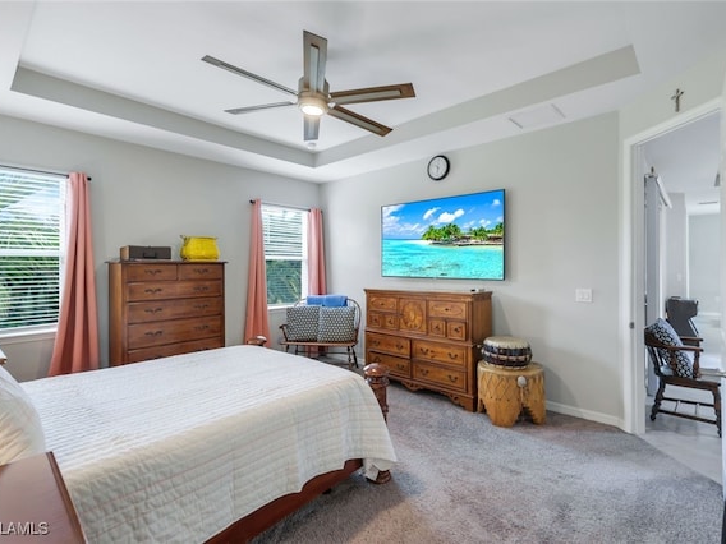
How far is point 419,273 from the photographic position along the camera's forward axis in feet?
14.2

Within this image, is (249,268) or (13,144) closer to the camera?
(13,144)

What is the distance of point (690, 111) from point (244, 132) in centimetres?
378

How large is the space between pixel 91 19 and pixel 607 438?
4.50 meters

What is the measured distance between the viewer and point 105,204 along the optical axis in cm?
358

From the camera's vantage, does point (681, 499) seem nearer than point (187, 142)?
Yes

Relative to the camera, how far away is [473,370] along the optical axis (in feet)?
11.1

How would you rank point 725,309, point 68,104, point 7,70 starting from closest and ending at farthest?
point 725,309 < point 7,70 < point 68,104

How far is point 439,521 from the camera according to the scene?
6.25ft

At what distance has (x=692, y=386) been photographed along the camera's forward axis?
2.93 metres

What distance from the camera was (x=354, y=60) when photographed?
2570 mm

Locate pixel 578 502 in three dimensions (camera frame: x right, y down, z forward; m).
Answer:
(1.22, 1.31, 2.03)

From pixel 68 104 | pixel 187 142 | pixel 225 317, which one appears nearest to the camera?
pixel 68 104

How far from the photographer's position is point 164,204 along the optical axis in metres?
3.96

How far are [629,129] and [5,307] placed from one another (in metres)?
5.37

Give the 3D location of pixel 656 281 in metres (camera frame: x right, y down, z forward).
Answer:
(3.12, 0.10, 3.80)

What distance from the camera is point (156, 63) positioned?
2.61m

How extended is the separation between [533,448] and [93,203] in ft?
14.4

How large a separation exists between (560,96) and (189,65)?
9.00 feet

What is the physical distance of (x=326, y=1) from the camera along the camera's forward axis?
2004 millimetres

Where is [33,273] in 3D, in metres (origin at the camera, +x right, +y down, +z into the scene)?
(-2.94, 0.02, 3.30)

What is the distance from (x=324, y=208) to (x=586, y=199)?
3475mm

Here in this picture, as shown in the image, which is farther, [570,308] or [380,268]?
[380,268]
